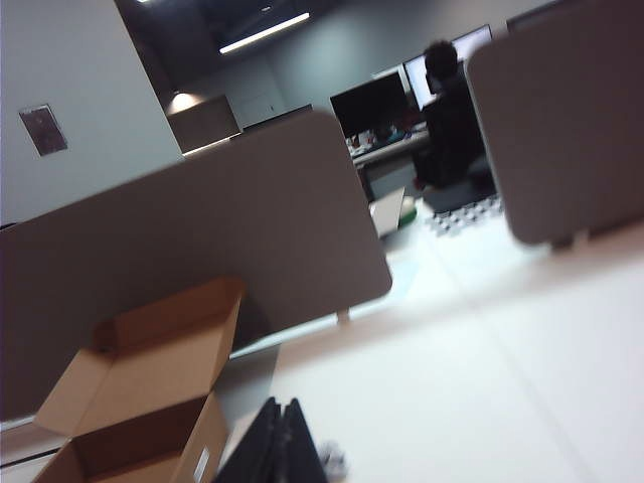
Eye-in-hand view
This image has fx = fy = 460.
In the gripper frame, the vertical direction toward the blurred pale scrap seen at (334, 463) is down.
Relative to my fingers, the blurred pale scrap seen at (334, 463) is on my right.
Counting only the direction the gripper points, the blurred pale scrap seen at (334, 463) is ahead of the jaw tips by 0.21 m.
